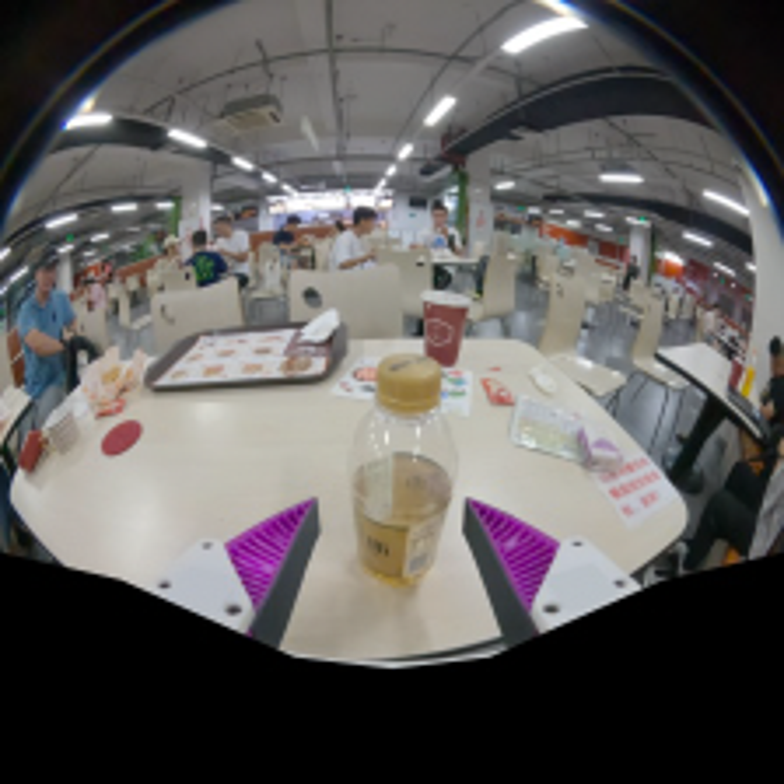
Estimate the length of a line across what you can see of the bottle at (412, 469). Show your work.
Physical span ≈ 5.1 cm
Endpoints: (351, 469), (456, 469)
Span in the image = 456 - 351 = 105 px
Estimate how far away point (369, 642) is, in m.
0.160
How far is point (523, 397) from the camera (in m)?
0.463
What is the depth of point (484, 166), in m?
5.162
